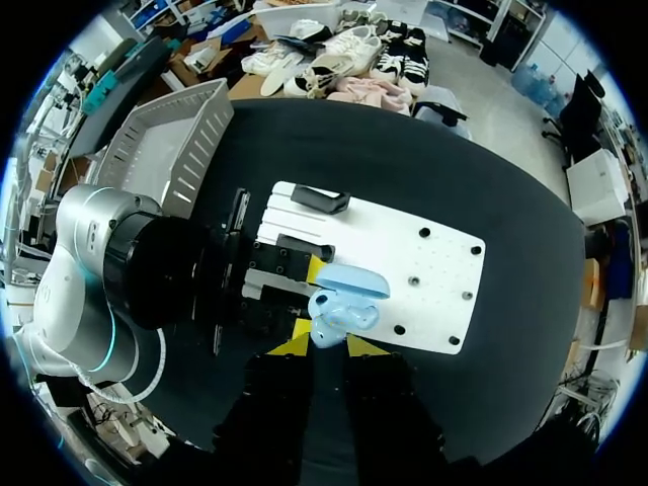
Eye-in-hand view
If you measured straight from the white board located at 435,265 to the open case located at 344,305 with a ruler, what would you get, in m? Answer: Approximately 0.161 metres.
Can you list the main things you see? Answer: Robot arm, white board, pale blue earbuds and case, grey crate, shoes
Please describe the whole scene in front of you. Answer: A dark table holds a white board with pale blue earbuds and their case near yellow-tipped gripper fingers. A white and black robot arm reaches in from the left, beside a grey plastic crate. Behind the table are a pile of shoes and a cluttered room with shelves and boxes.
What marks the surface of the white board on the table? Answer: It has several round dark holes spread across it.
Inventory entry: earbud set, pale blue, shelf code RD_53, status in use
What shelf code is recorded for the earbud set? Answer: RD_53
Is the point at 323,71 less than 0.2 metres out from the lens? Answer: No.
Which one is deeper in the image, the white board located at 435,265 or the open case located at 344,305? Answer: The white board.
